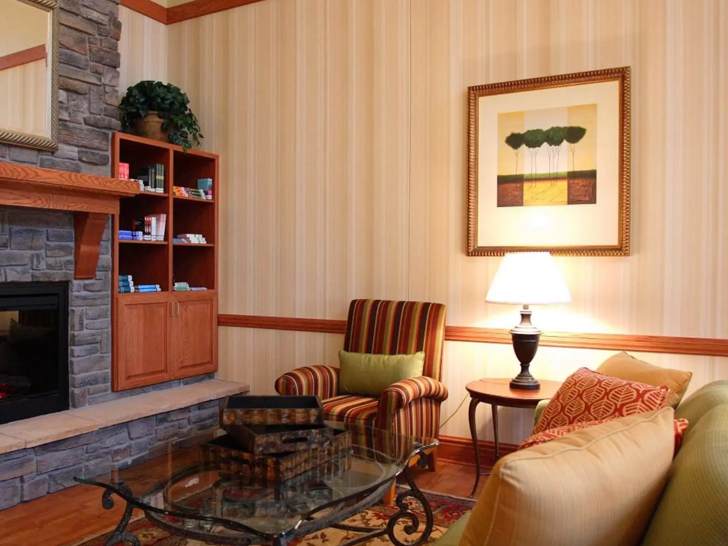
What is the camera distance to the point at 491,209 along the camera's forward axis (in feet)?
13.3

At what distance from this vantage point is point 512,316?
4.04 metres

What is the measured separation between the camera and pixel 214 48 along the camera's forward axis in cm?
499

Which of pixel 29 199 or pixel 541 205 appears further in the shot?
pixel 541 205

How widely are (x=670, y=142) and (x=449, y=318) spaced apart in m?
1.52

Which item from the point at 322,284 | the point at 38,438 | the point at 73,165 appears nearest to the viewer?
the point at 38,438

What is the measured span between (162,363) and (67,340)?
755 millimetres

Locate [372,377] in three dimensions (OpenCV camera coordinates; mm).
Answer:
(42, 610, 3944)

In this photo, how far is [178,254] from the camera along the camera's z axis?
5.03 metres

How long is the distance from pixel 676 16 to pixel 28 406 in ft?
13.4

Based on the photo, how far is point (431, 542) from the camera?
2.89 meters

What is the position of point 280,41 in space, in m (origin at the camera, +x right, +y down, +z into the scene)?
(-0.60, -1.64, 4.76)

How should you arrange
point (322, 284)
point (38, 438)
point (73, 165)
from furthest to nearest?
point (322, 284) > point (73, 165) > point (38, 438)

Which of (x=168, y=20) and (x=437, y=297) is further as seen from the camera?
(x=168, y=20)

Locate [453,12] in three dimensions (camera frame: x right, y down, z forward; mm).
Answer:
(534, -1583, 4200)

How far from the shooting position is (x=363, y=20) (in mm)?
4476

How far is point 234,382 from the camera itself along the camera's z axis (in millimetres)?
4888

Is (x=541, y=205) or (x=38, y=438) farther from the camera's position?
(x=541, y=205)

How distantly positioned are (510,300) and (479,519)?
2354mm

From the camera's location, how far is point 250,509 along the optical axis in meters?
2.00

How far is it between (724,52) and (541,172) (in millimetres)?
1031

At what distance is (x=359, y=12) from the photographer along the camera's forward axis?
4.49 m

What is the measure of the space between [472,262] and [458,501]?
4.63ft
